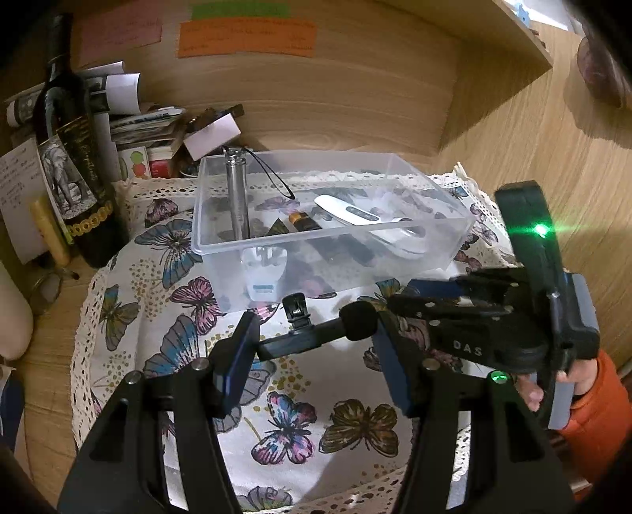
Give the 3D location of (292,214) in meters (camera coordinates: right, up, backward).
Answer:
(-0.028, 0.048, -0.280)

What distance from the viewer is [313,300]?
0.678ft

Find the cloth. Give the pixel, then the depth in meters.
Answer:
(316, 415), 0.136 meters

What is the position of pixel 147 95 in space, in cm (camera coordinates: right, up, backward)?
(-25.0, 23.8, -23.5)

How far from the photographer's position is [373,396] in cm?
14.9

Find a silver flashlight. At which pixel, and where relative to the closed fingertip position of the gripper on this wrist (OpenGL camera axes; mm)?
(237, 190), offset (-62, 86, -49)

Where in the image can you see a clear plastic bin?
(221,244)

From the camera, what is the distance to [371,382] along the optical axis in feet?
0.52

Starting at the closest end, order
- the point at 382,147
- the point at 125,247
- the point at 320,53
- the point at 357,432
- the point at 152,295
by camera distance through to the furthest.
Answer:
the point at 357,432
the point at 152,295
the point at 125,247
the point at 320,53
the point at 382,147

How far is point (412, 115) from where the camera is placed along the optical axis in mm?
401

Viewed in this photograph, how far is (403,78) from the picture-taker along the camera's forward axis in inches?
13.38

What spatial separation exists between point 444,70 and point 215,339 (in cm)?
58.0

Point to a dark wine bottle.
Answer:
(75, 158)

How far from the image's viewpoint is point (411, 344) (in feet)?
0.29

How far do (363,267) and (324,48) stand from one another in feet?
1.12

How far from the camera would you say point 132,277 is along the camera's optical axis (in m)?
0.19

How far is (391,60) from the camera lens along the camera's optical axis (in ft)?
1.02

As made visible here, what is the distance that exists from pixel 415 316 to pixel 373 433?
0.09 m

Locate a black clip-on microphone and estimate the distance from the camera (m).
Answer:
(316,332), 0.114 m

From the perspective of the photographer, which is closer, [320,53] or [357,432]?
[357,432]

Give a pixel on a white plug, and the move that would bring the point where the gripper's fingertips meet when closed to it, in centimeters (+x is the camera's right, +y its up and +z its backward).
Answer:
[260, 272], offset (-3.8, 2.4, -3.3)

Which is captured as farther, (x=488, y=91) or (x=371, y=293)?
(x=488, y=91)

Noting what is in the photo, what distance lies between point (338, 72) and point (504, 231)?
402 millimetres
